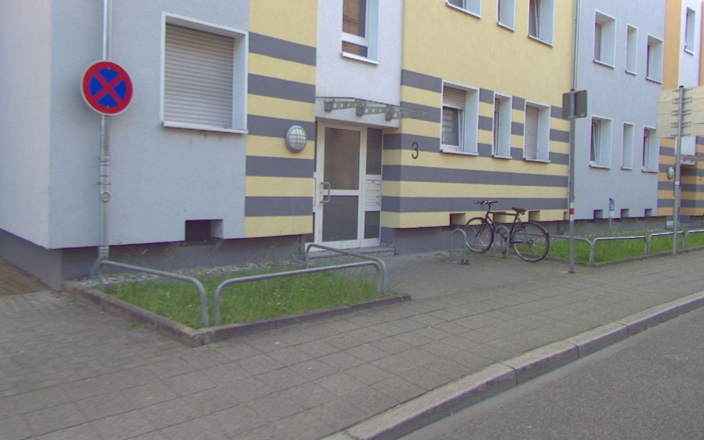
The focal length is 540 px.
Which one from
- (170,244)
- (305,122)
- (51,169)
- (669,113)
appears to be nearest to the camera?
(51,169)

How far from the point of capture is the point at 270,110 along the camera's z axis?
761 cm

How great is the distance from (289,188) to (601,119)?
11.9 meters

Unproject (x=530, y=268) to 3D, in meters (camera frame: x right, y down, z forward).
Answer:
(2.87, 0.75, 9.07)

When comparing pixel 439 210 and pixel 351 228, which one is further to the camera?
pixel 439 210

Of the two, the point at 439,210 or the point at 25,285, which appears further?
the point at 439,210

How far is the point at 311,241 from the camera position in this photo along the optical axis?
29.2 feet

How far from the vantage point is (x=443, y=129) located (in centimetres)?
1087

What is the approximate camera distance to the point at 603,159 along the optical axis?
16.3 metres

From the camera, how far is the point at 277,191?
7814 millimetres

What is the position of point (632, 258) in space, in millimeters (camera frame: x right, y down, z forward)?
(5298, 688, 10848)

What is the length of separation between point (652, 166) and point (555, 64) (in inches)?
282

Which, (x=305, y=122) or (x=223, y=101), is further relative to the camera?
(x=305, y=122)

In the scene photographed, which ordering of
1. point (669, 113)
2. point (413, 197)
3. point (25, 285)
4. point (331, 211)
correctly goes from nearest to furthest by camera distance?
point (25, 285), point (331, 211), point (413, 197), point (669, 113)

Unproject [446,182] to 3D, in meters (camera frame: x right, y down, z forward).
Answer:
(1.84, -0.71, 10.74)

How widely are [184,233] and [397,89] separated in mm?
4619

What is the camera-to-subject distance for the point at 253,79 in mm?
7344

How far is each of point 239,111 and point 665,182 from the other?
1615 centimetres

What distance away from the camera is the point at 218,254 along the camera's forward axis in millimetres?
7369

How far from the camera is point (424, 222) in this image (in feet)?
33.9

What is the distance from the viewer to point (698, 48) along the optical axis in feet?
65.3

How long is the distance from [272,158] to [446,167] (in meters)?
4.25

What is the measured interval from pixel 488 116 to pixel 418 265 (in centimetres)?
440
